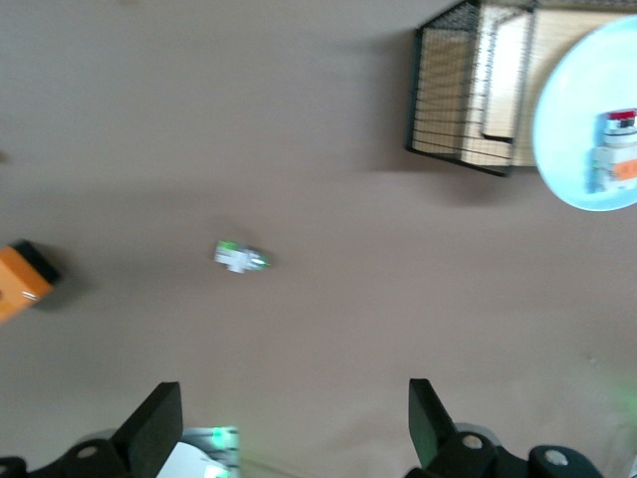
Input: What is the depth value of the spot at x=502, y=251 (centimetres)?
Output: Roughly 61 centimetres from the viewpoint.
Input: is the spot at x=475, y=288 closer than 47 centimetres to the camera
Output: No.
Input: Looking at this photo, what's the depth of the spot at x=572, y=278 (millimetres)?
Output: Roughly 645 millimetres.
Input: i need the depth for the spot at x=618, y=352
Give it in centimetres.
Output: It's 71 centimetres away.
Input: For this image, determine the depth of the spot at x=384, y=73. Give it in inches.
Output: Close to 20 inches.
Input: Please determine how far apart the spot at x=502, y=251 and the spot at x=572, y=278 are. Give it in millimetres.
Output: ~147 millimetres
